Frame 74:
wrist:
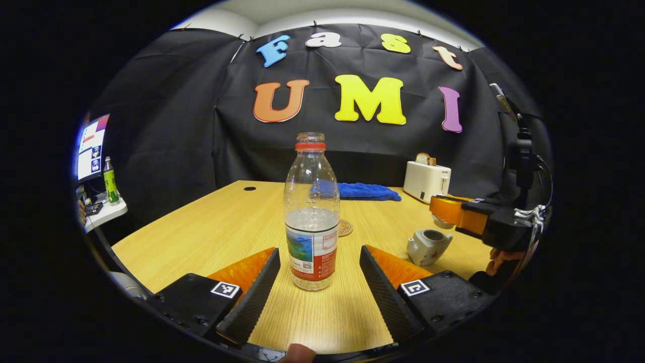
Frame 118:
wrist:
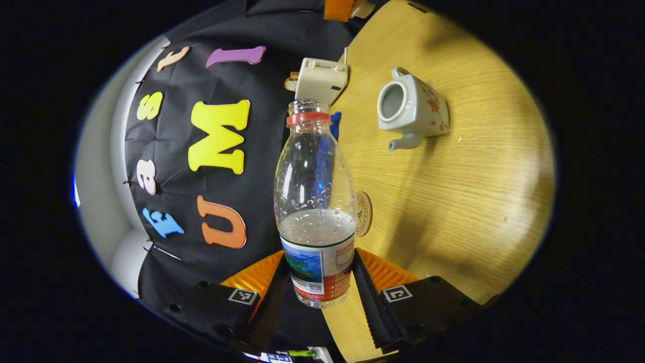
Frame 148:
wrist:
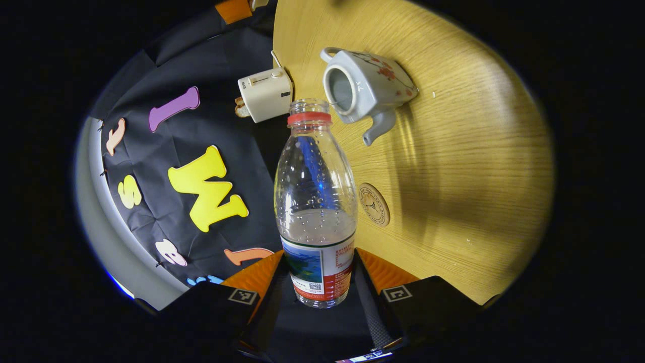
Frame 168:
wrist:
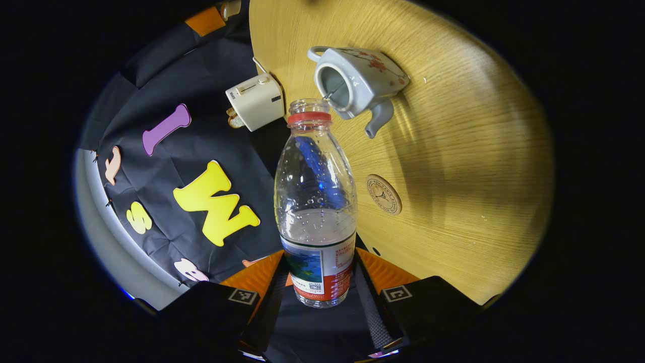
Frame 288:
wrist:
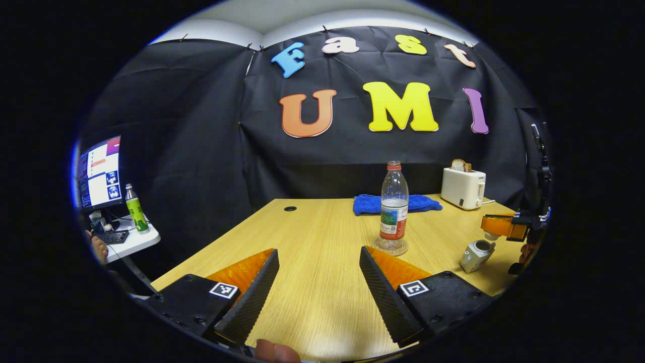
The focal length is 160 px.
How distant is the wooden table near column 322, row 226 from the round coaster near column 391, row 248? approximately 8.3 in
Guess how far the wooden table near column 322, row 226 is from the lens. approximately 17.7 in
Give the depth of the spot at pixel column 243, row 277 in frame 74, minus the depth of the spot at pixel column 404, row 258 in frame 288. -7.0 in
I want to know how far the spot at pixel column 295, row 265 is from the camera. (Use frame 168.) approximately 4.0 in
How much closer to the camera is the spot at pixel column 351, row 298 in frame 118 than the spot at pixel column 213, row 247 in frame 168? 10.4 in
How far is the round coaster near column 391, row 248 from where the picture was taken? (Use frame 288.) approximately 11.9 in
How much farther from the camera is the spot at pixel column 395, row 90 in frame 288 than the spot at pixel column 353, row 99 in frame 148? 17.8 in
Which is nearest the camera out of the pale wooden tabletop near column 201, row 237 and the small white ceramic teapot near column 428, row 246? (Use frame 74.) the small white ceramic teapot
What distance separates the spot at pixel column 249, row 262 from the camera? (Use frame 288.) approximately 4.2 in
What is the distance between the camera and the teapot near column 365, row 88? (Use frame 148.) approximately 3.4 in
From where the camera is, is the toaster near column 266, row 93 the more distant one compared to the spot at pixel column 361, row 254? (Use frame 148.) yes
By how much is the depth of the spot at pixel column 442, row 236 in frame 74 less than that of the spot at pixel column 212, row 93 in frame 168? 10.8 in
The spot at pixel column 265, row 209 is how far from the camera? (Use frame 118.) approximately 24.6 in
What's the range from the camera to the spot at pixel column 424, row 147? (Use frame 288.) approximately 22.0 in
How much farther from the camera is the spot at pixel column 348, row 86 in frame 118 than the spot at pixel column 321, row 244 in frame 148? 11.7 in
